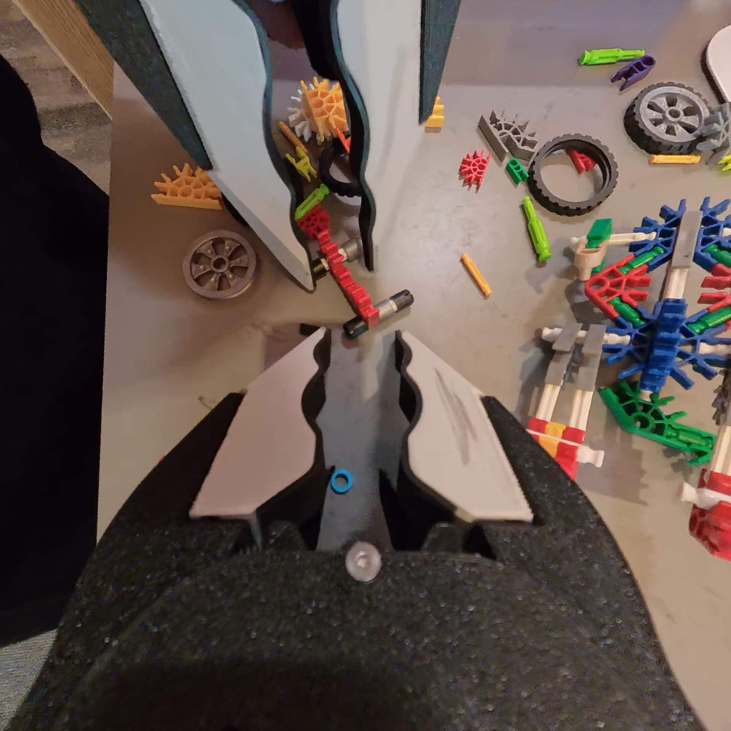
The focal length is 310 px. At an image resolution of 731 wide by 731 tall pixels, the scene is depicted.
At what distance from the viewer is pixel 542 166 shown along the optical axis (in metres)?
0.18

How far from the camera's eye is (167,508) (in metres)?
0.06

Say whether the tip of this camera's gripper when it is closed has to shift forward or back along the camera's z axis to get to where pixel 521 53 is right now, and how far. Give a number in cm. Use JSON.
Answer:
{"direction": "forward", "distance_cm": 4.1}

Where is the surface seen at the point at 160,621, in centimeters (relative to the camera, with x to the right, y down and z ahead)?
(-3.0, 3.7, 4.4)

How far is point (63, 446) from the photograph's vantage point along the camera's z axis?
14.2 cm

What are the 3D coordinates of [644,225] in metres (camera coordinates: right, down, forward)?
(0.135, -0.067, 0.148)

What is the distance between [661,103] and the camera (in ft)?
0.58

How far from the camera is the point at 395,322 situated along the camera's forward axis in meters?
0.16

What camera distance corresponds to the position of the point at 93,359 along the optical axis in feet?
0.52

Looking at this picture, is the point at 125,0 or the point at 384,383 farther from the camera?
the point at 384,383

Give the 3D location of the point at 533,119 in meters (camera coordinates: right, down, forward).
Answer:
(0.101, -0.147, 0.184)

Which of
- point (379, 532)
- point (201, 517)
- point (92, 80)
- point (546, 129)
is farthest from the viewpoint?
point (92, 80)

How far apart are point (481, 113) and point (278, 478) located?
0.755 ft

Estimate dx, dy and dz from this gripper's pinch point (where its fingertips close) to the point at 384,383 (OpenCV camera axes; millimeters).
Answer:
(9, 24, 2)

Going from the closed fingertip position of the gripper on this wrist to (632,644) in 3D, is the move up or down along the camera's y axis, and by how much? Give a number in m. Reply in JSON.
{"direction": "down", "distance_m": 0.057}

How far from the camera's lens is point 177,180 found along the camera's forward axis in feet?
0.56

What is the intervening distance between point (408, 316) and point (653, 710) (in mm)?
141

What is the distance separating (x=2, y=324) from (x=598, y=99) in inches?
12.96

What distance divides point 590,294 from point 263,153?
153 mm

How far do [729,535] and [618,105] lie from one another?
0.23 metres

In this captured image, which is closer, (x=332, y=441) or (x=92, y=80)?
(x=332, y=441)

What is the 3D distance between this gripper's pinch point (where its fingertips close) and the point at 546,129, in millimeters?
167

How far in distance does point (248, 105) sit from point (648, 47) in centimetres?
26.6

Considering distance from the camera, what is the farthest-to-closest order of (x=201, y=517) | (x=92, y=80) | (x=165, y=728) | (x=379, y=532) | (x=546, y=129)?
(x=92, y=80)
(x=546, y=129)
(x=379, y=532)
(x=201, y=517)
(x=165, y=728)

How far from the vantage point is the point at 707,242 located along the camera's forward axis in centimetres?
13.1

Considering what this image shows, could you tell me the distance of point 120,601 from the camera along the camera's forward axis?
50 millimetres

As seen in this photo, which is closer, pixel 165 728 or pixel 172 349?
pixel 165 728
